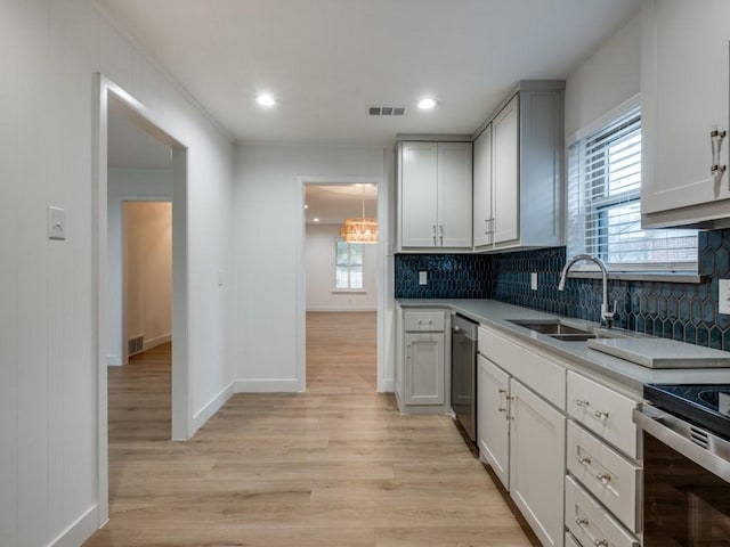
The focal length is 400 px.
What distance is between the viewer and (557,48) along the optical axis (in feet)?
7.06

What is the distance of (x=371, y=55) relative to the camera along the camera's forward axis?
2.23 metres

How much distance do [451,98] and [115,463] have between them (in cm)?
322

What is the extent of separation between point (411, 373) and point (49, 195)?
2.62m

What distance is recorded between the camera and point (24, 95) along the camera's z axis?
1443 millimetres

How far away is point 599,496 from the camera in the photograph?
4.17 ft

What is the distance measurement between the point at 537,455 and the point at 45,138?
7.69 ft

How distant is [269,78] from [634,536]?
274 cm

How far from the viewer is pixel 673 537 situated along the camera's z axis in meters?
0.98

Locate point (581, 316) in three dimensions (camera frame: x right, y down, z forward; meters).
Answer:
(1.27, 0.25, 2.37)

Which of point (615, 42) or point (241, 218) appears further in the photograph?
point (241, 218)

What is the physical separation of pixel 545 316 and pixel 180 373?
248 centimetres

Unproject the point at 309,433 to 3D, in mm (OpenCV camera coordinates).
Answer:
(-403, 1168, 2938)

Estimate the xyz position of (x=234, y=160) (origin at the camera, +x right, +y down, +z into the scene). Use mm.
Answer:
(-1241, -1078, 3828)

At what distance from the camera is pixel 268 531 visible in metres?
1.87

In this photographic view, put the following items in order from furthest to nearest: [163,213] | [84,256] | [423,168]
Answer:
[163,213] → [423,168] → [84,256]

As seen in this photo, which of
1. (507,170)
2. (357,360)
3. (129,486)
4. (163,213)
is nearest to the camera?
(129,486)

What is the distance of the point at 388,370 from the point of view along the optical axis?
391cm

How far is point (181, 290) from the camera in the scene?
2807 millimetres

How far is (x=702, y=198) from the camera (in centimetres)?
121

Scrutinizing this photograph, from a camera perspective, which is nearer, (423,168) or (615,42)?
(615,42)

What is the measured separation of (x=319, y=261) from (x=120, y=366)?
6766mm
